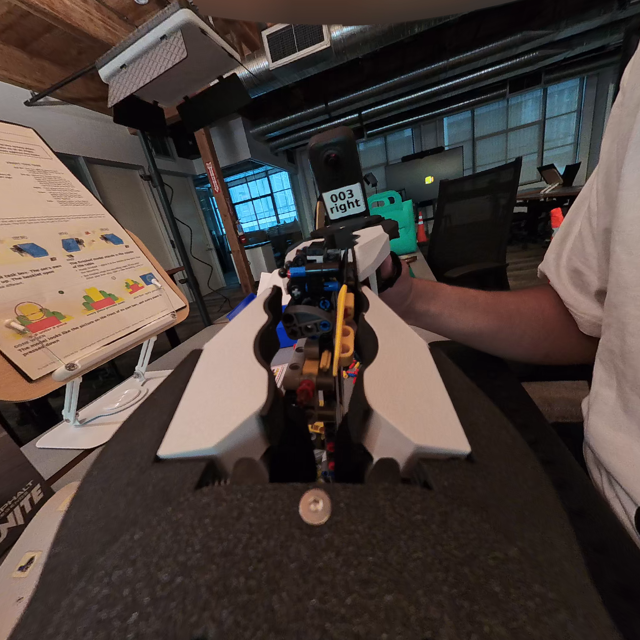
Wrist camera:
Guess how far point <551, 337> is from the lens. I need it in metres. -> 0.32m.
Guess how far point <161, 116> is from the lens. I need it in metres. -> 0.77m.
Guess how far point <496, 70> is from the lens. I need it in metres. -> 4.48m.
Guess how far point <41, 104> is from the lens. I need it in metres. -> 3.27m.
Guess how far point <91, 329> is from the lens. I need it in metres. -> 0.42m.
